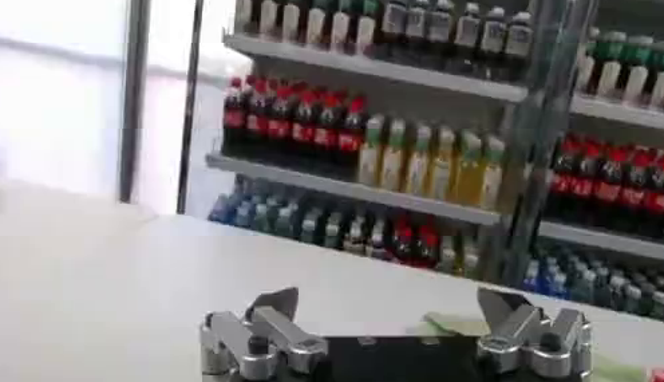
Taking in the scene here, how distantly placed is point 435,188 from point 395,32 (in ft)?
1.526

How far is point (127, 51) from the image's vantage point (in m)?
2.011

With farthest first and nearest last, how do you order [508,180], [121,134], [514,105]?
[121,134] → [514,105] → [508,180]

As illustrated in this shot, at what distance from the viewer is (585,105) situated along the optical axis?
115.9cm

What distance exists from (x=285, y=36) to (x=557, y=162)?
87.0 cm

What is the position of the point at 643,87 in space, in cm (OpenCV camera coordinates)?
(88.5, -29.4, 118.3)

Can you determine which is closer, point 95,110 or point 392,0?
point 392,0

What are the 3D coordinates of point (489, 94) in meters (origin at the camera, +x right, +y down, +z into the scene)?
(0.442, -0.271, 1.206)

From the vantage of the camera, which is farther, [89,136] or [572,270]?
[89,136]

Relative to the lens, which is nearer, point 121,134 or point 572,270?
point 572,270

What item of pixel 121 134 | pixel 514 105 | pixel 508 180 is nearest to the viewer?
pixel 508 180

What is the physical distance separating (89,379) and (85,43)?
2.114 meters

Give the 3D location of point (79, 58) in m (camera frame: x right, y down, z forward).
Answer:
(-1.135, -0.600, 2.067)

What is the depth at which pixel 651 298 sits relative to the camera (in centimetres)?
123.8

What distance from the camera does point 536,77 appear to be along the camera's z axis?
1.171 meters

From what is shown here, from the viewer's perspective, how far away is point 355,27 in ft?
4.202

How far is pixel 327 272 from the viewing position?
548 millimetres

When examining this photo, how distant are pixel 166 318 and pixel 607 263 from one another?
148.9 centimetres

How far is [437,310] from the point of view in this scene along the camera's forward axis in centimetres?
49.2

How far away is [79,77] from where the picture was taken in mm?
2086

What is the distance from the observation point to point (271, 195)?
1.572 metres

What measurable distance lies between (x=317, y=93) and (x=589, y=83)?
81.6cm

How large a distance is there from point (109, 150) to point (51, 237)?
1783 millimetres
